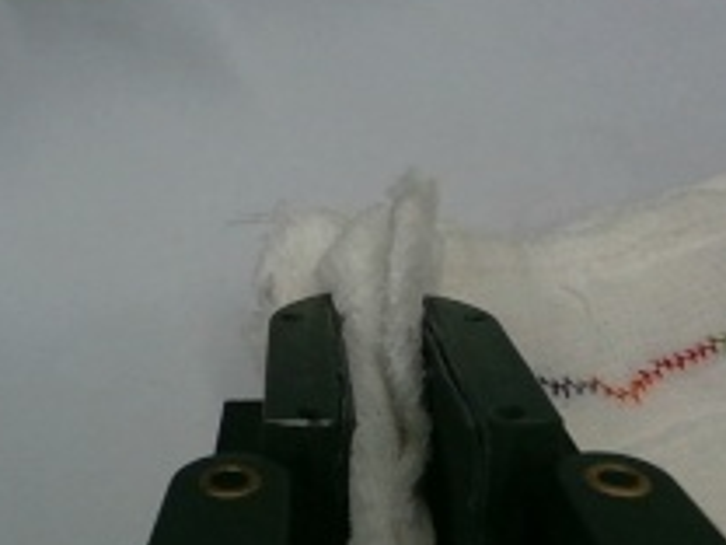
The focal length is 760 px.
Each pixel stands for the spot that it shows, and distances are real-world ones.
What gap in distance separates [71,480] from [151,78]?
112 mm

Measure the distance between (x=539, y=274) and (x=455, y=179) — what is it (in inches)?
1.58

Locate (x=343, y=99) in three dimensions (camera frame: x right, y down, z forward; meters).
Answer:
(-0.005, -0.044, 0.196)

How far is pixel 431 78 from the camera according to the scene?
20.0 centimetres

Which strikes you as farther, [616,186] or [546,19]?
[546,19]

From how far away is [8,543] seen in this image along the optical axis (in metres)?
0.132

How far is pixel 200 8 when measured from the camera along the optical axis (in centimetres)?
21.9

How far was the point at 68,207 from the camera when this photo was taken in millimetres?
178

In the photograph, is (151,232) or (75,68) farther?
(75,68)

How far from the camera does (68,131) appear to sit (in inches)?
7.58

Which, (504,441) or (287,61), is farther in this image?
(287,61)

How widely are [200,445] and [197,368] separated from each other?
0.017m

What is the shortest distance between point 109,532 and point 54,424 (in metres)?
0.026

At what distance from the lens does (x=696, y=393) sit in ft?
0.421

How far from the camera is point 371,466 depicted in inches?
3.45

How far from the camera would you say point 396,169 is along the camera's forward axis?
0.182 meters

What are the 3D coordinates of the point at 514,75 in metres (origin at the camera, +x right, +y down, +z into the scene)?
(0.038, -0.050, 0.199)

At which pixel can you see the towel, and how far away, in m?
[689,400], 0.128 m
